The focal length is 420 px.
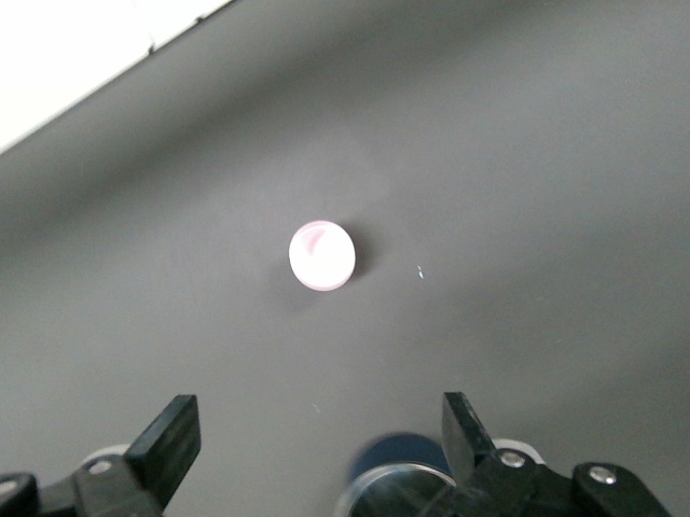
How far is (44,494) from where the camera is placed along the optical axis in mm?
104

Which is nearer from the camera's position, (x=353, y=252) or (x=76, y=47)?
(x=353, y=252)

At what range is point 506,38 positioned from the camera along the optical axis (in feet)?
1.751

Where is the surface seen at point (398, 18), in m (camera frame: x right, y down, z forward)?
(0.064, -0.316, 0.536)

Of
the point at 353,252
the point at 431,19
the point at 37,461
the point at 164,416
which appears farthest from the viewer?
the point at 37,461

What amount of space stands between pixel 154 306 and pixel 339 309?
0.261m

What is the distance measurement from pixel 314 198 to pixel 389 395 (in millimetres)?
295

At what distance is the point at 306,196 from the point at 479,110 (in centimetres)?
25.4

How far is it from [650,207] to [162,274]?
0.669 metres

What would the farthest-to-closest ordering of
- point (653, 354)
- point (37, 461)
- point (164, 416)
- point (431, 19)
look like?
1. point (37, 461)
2. point (653, 354)
3. point (431, 19)
4. point (164, 416)

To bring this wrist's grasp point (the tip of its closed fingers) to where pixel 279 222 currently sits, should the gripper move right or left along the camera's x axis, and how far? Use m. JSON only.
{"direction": "left", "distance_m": 0.083}

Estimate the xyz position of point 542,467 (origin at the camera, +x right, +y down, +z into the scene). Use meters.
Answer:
(0.049, 0.051, 0.103)

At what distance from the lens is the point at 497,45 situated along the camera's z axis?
0.535 meters

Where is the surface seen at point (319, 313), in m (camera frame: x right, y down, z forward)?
(-0.040, 0.071, 0.581)

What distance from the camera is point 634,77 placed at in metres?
0.533

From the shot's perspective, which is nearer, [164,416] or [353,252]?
[164,416]

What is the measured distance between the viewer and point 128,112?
1.840ft

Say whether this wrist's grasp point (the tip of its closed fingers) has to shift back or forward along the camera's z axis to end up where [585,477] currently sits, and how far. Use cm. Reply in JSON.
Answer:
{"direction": "back", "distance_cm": 6.8}

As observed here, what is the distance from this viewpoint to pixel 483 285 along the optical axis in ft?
1.867

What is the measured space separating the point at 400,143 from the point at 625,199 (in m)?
0.309

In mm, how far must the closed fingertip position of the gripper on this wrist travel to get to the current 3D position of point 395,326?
423

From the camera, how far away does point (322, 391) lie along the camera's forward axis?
59.3 centimetres

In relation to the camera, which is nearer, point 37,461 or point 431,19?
point 431,19

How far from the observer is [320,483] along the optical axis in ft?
1.992

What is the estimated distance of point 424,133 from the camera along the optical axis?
1.804ft

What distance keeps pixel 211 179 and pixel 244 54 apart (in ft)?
0.557

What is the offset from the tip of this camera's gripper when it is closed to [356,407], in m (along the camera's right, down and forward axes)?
(0.022, 0.144, 0.429)
